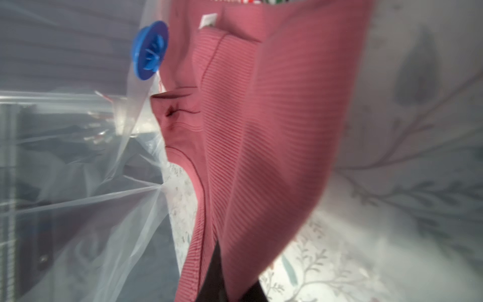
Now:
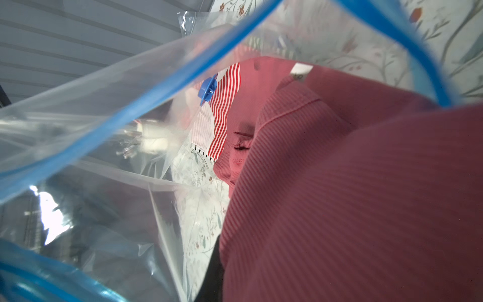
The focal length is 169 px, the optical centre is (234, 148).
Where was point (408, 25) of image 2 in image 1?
out of view
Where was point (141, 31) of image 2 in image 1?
out of view
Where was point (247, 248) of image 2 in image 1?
moved
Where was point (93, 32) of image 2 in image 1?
out of view
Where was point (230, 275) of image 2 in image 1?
moved
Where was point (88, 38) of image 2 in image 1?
out of view
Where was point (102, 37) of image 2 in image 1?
out of view
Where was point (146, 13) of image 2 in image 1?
out of view
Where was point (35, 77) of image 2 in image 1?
out of view
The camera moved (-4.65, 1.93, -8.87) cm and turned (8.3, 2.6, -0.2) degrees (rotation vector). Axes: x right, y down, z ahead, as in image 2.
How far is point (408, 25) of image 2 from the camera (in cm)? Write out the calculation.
Same point in image 1: out of view, so can't triangulate
Estimated depth ≈ 13.9 cm
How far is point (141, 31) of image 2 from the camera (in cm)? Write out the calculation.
Same point in image 1: out of view, so can't triangulate
Estimated depth ≈ 42.1 cm
